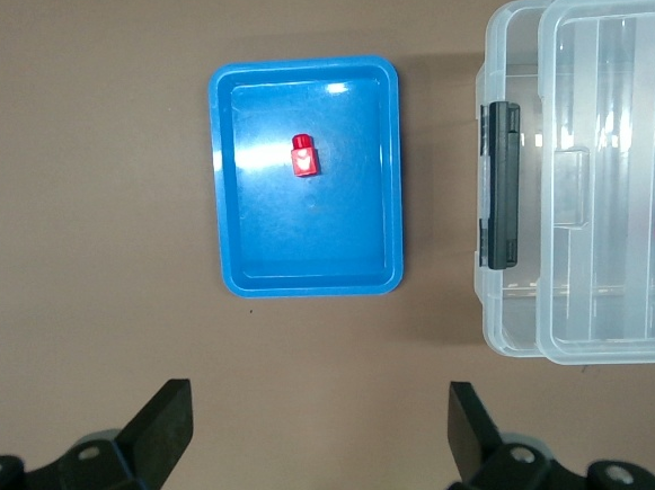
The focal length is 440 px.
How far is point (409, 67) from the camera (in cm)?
61.6
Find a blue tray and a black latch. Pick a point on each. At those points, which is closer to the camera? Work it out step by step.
Blue tray: at (237, 249), depth: about 65.8 cm
Black latch: at (504, 188), depth: about 46.5 cm
Compare the depths: 46.5 < 65.8
Closer to the camera: black latch
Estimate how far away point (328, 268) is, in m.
0.663
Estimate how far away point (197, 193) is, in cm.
65.5
